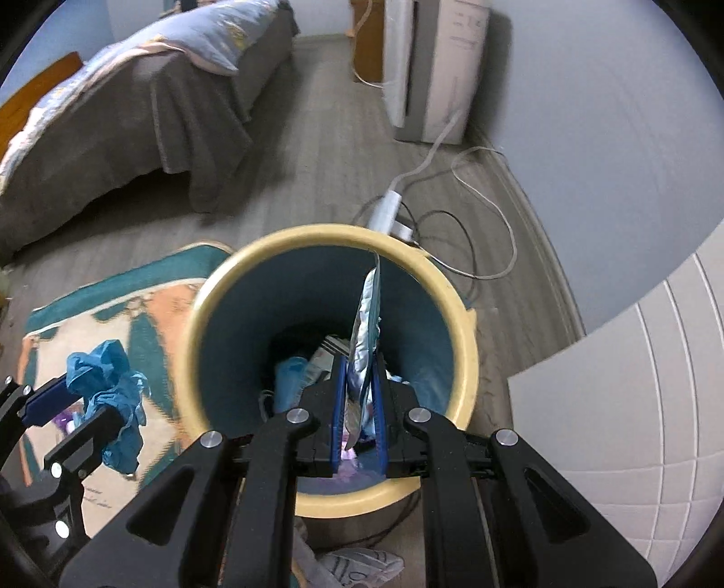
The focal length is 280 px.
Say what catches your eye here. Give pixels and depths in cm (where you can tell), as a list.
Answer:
- white panel [633,384]
- flat silver foil wrapper [366,326]: 11.9 cm

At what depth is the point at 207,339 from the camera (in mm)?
233

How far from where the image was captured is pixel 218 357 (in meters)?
0.251

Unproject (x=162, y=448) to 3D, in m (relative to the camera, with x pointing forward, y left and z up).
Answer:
(0.185, 0.186, -0.145)

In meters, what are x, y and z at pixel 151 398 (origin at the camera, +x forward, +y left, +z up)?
(0.209, 0.209, -0.105)

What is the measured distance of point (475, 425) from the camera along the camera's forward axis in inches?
16.29

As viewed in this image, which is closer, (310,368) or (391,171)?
(310,368)

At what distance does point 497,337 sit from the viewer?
49.2cm

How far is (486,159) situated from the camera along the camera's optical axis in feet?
2.379

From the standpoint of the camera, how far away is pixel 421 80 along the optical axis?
1.986 ft

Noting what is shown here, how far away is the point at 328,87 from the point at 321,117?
0.379 meters

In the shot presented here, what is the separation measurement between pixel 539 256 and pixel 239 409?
65.5 centimetres

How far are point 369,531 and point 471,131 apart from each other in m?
1.093

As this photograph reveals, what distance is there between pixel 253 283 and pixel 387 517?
0.410 metres

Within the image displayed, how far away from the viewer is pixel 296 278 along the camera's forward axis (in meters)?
0.301

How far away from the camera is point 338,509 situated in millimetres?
154

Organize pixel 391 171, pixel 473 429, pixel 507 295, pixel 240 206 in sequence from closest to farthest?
pixel 473 429, pixel 507 295, pixel 240 206, pixel 391 171

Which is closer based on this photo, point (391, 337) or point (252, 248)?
point (252, 248)
